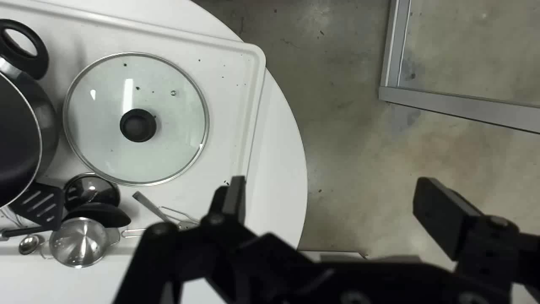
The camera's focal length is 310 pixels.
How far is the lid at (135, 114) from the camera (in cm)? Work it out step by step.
Real span ≈ 24.0 cm
Opposite edges: (133, 185), (137, 53)
Span in the image = √((137 - 133)² + (185 - 53)²) = 132 px
Depth = focal length · real span / span in the image = 310 · 24.0 / 132 = 56.4 cm
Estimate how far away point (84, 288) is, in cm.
60.0
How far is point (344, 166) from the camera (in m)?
1.412
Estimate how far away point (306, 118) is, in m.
1.311
